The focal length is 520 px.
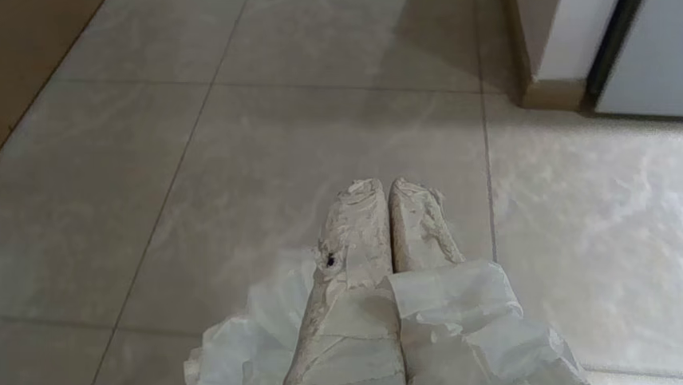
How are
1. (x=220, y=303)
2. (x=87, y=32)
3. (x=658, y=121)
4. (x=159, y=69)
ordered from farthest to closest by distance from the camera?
1. (x=87, y=32)
2. (x=159, y=69)
3. (x=658, y=121)
4. (x=220, y=303)

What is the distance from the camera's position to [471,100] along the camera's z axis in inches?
44.22

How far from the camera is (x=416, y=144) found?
104.4 centimetres

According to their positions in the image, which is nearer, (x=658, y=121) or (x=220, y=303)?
(x=220, y=303)

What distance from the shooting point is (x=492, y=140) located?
1.041 metres

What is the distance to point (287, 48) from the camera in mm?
1275

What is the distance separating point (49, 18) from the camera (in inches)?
48.37

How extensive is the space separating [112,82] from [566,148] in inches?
39.68

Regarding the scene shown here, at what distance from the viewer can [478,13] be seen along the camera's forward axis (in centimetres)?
133.6

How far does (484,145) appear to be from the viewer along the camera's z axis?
3.387ft

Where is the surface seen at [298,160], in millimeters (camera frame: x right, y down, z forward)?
(-86, -62, 1032)

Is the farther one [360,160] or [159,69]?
[159,69]

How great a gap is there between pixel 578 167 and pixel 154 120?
872 mm

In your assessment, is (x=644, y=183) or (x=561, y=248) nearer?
(x=561, y=248)

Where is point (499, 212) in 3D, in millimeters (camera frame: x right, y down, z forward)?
(282, 37, 924)

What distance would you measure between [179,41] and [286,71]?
1.023ft

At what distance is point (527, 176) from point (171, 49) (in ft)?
2.918

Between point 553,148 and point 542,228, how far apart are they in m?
0.203

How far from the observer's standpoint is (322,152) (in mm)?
1042

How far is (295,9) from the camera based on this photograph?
1.385m

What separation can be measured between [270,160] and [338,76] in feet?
0.960

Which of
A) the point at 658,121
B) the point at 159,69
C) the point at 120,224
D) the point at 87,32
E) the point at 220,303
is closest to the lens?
the point at 220,303

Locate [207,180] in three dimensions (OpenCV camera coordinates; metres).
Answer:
(-0.260, -0.023, 1.007)
